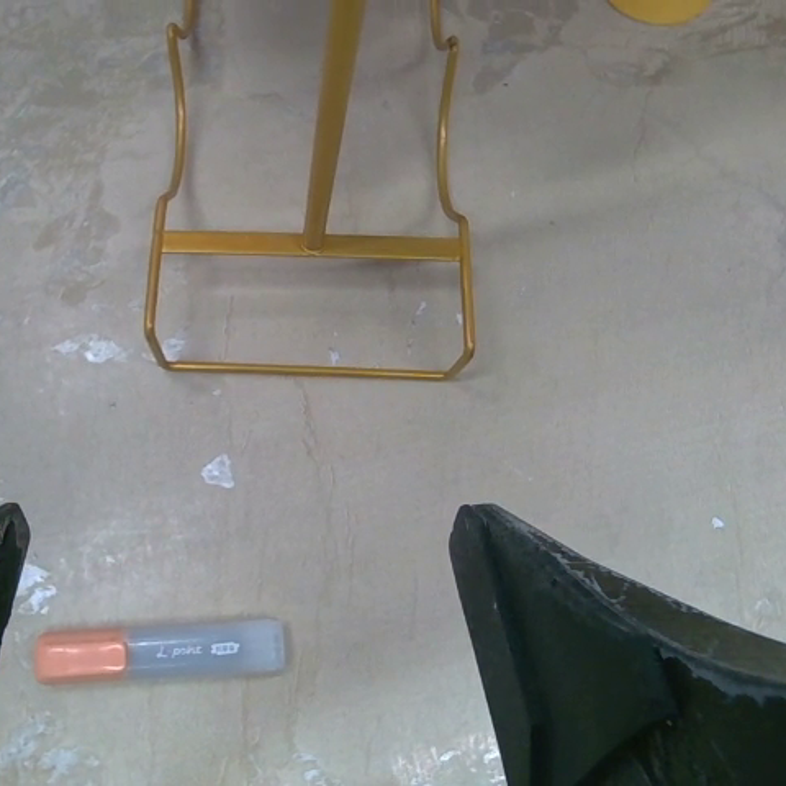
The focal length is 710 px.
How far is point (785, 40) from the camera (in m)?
0.41
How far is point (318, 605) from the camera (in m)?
0.34
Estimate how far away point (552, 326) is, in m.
0.38
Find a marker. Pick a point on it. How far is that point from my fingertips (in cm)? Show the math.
Where the fingertips would meet: pixel (253, 519), depth ≈ 14.8 cm
Marker: pixel (234, 647), depth ≈ 32.8 cm
Forward = object depth − fingertip depth = 32.8 − 14.8 = 18.0 cm
Right of the fingertips ≈ -1.8 cm
Down from the fingertips ≈ 9.1 cm
Distance = √(forward² + right² + down²) = √(18.0² + (-1.8)² + 9.1²) = 20.2 cm
